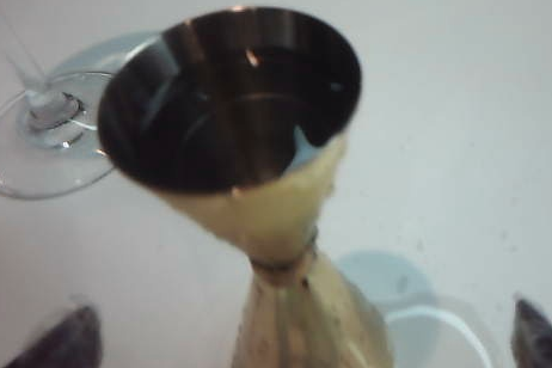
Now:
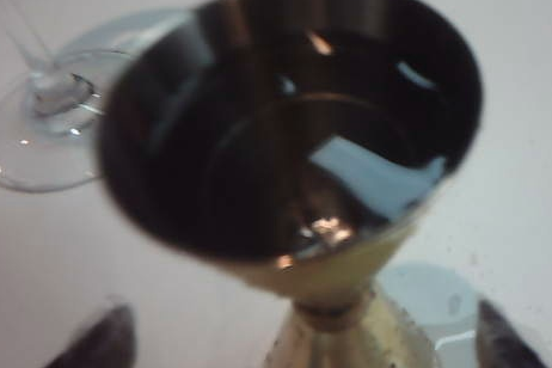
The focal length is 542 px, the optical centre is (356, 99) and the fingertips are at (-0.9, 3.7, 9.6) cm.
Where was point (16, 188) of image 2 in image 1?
[14, 196]
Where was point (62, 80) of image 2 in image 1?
[55, 98]
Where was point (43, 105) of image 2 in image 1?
[37, 121]
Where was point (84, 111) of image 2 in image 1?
[74, 126]
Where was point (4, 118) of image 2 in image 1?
[1, 134]
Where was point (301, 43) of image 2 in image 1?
[242, 57]
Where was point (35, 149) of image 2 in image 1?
[30, 161]
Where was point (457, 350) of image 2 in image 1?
[405, 324]
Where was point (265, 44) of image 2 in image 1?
[216, 59]
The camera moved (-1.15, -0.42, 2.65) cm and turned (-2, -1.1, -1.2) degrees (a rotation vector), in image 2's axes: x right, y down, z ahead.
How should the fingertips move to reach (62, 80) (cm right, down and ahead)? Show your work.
Same point in image 1: (55, 98)
Lens distortion: small
Corrected for the turn = (55, 98) rotated by (2, 1.1, 1.2) degrees = (69, 73)
Parallax in x = 69 − 62 = 7 px, too small to triangulate
Depth by eye ≈ 20.9 cm
Right of the camera = (x − centre x) × depth / focal length = (62 − 356) × 20.9 / 542 = -11.3 cm
Down from the camera = (y − centre y) × depth / focal length = (80 − 99) × 20.9 / 542 = -0.7 cm
From the fingertips = (right, down, depth) − fingertips = (-11.3, -0.7, 20.9) − (-0.9, 3.7, 9.6) = (-10.4, -4.4, 11.3) cm
Between the fingers? no
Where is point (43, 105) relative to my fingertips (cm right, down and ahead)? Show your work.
Same point in image 1: (37, 121)
Lens distortion: small
Corrected for the turn = (37, 121) rotated by (2, 1.1, 1.2) degrees = (51, 95)
Parallax in y = 95 − 105 = -10 px
Pixels from centre = 95 − 99 = -4 px
Depth = (focal length × move down − pixels from centre × move ahead) / parallax = (542 × (-0.42) − (-4) × 2.65) / (-10) = (-227.64 − (-10.6)) / (-10) = -217.04 / (-10) = 21.7 cm
Right of the camera = (x − centre x) × depth / focal length = (43 − 356) × 21.7 / 542 = -12.5 cm
Down from the camera = (y − centre y) × depth / focal length = (105 − 99) × 21.7 / 542 = 0.2 cm
From the fingertips = (right, down, depth) − fingertips = (-12.5, 0.2, 21.7) − (-0.9, 3.7, 9.6) = (-11.6, -3.5, 12.1) cm
Between the fingers? no
